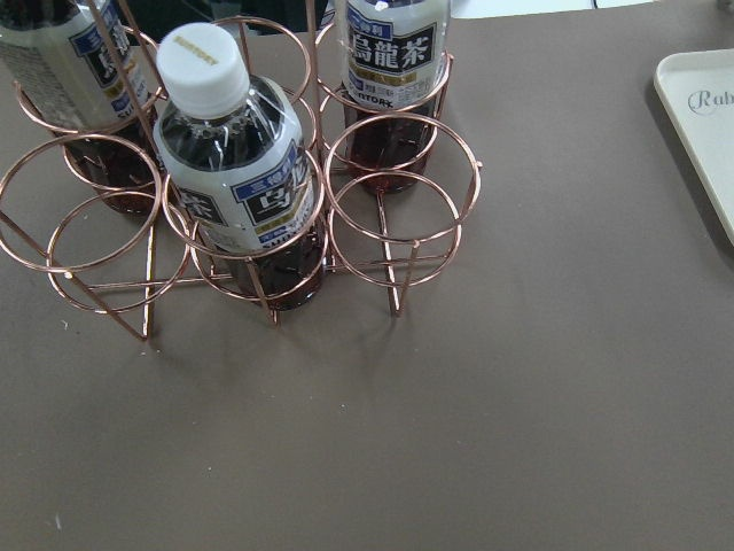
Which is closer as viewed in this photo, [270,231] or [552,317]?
[270,231]

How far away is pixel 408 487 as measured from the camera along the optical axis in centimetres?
33.7

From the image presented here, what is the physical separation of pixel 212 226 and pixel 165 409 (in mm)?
156

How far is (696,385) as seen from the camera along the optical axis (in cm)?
37.2

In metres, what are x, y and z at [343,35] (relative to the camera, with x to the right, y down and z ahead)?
(-0.013, -0.133, 0.291)

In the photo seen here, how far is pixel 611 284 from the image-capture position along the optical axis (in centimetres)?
40.2

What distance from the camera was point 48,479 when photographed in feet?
1.080

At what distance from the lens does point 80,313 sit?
37.5cm

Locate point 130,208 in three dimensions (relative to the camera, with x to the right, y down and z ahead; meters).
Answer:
(-0.177, -0.052, 0.398)

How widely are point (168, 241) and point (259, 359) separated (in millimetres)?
119

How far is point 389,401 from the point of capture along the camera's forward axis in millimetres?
359

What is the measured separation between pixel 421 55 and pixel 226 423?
253 mm

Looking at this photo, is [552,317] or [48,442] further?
[552,317]

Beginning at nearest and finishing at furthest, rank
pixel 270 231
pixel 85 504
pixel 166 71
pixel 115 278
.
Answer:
pixel 166 71
pixel 270 231
pixel 85 504
pixel 115 278

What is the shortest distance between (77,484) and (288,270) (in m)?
0.187

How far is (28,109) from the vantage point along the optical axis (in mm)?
305

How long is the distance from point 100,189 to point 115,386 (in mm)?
132

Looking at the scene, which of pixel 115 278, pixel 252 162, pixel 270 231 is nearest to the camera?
pixel 252 162

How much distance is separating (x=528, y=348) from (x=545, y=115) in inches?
8.49

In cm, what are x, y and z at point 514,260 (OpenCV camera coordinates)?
(11.2, -1.4, 40.7)

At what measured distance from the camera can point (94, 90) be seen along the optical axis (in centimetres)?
28.1

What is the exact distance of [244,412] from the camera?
351 mm

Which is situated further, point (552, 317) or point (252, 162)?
point (552, 317)
